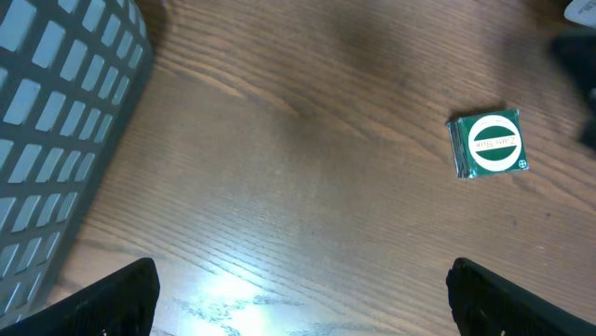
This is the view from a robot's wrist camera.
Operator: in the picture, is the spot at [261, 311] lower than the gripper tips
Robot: yes
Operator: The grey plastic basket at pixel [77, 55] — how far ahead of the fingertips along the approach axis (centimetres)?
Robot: 14 cm
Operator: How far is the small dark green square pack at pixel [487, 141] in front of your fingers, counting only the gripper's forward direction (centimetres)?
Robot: 21 cm
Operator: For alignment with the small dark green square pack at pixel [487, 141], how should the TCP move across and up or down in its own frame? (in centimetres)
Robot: 19 cm to the right / 4 cm down
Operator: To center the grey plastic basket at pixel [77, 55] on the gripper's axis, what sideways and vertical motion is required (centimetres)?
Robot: 15 cm to the left / 5 cm up
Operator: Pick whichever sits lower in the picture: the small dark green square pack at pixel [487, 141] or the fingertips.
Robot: the fingertips
